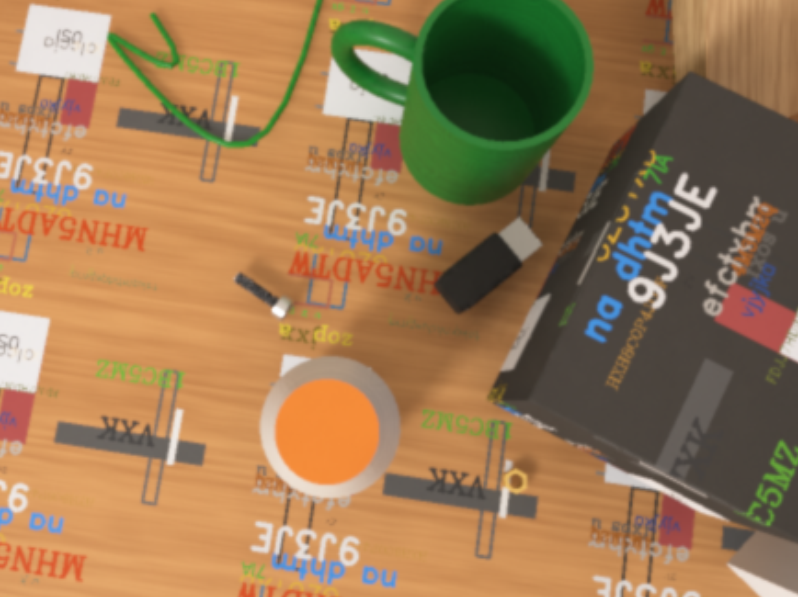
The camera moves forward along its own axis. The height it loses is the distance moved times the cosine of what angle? 8 degrees
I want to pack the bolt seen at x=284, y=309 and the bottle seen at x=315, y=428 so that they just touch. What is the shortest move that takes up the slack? 0.027 meters
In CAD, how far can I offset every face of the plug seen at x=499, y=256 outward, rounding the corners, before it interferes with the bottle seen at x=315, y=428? 0.050 meters
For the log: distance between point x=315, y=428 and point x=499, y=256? 0.158 meters
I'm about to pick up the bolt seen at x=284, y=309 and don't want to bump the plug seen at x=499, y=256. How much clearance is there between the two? 0.064 meters
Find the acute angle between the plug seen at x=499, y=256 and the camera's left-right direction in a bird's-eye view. 39 degrees
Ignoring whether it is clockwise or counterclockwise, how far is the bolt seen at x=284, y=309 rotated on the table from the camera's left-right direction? 34 degrees
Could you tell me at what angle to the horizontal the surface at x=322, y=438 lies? 0 degrees
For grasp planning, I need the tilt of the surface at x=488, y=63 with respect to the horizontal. 90 degrees
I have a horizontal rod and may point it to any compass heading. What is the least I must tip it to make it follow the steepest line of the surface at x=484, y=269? 0 degrees
